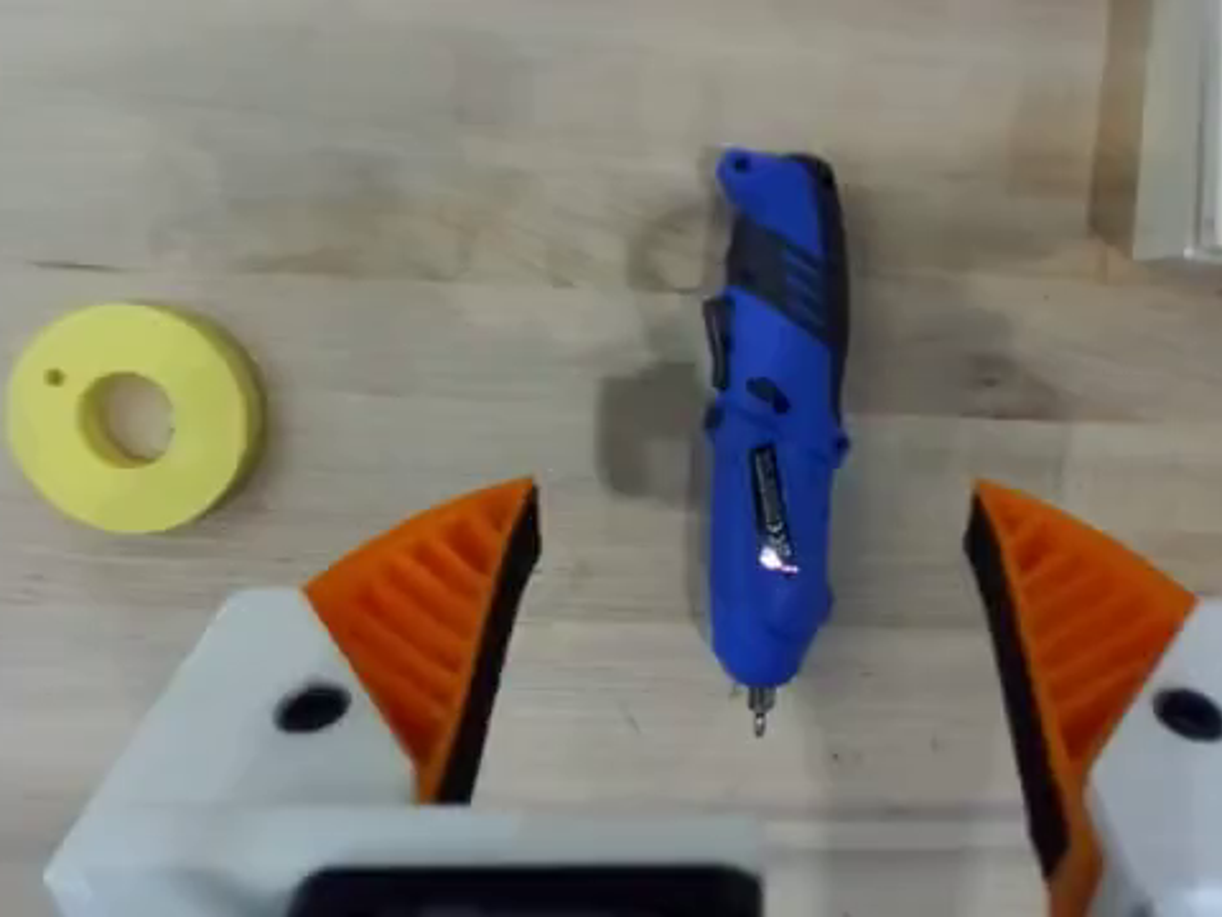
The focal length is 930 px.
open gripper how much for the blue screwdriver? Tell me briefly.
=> The span of the blue screwdriver from edge to edge is 5.3 cm.
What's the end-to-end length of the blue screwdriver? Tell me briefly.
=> The true length of the blue screwdriver, not its pixel size, is 20.1 cm.
